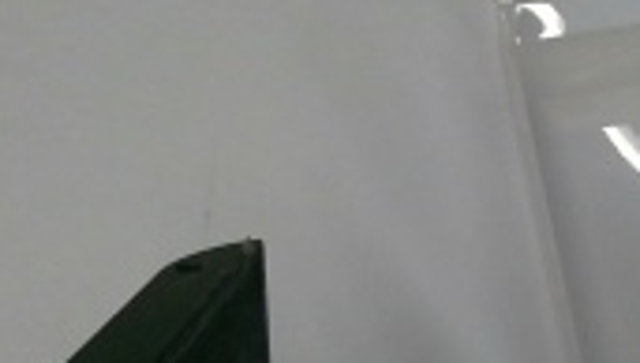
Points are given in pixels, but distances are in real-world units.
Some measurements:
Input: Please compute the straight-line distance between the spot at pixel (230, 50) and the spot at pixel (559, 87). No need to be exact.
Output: 82 millimeters
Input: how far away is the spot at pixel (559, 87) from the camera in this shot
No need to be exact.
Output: 186 millimeters
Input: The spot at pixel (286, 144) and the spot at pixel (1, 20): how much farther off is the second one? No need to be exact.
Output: 36 millimeters
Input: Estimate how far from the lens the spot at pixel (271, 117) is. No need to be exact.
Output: 198 millimeters
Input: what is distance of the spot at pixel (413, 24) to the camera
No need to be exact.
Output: 204 millimeters
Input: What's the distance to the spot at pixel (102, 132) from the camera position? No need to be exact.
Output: 206 millimeters
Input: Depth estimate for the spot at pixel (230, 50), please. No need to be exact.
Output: 211 millimeters
